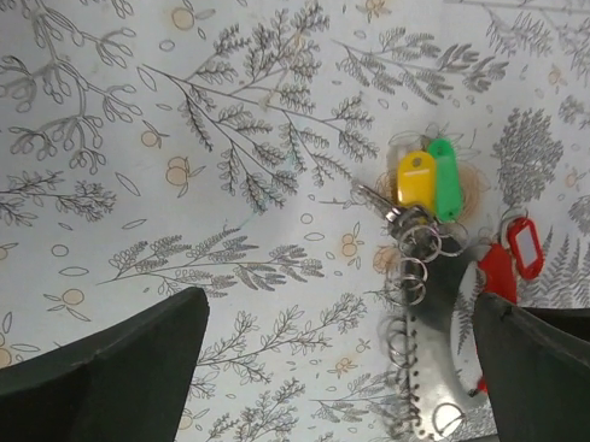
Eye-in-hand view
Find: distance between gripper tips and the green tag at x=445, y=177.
Around 0.142 m
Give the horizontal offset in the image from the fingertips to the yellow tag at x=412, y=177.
0.041 m right
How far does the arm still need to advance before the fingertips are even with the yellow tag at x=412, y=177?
Around 0.114 m
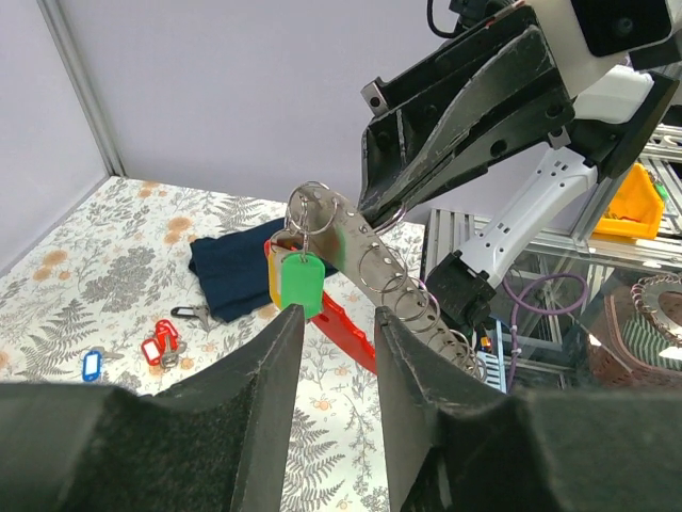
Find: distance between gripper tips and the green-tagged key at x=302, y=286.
Around 0.058 m
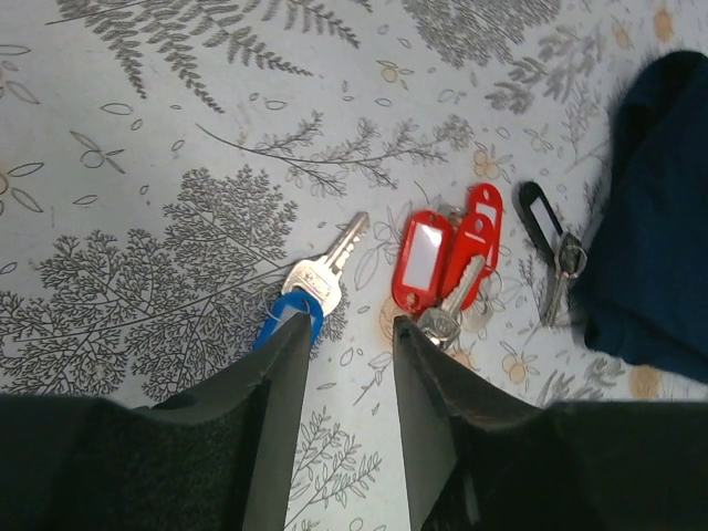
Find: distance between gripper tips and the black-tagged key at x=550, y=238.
Around 0.144 m
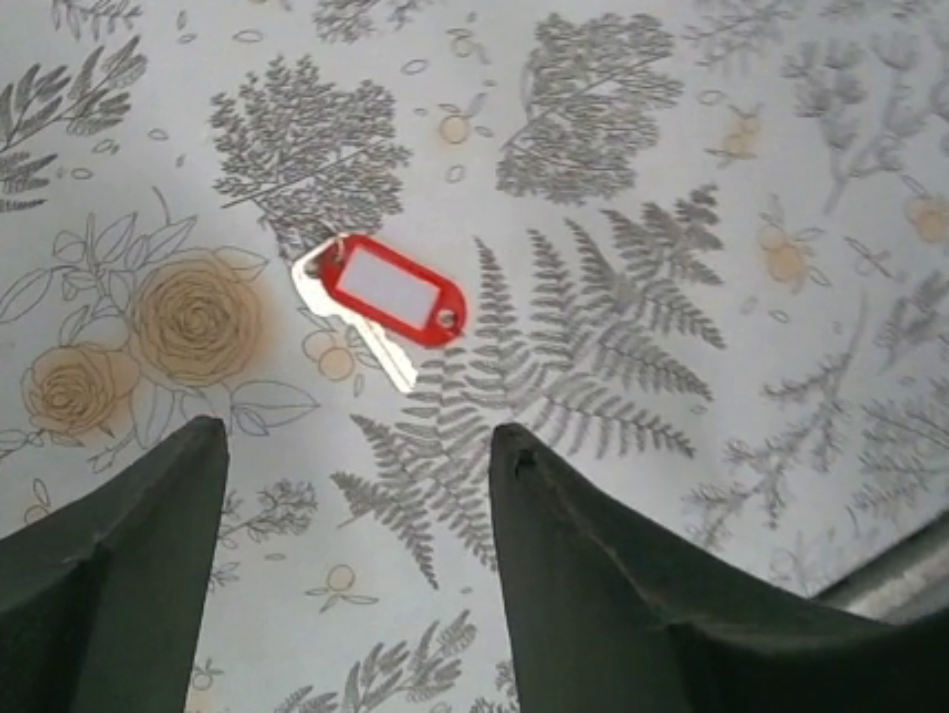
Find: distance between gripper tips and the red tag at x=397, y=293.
Around 0.122 m
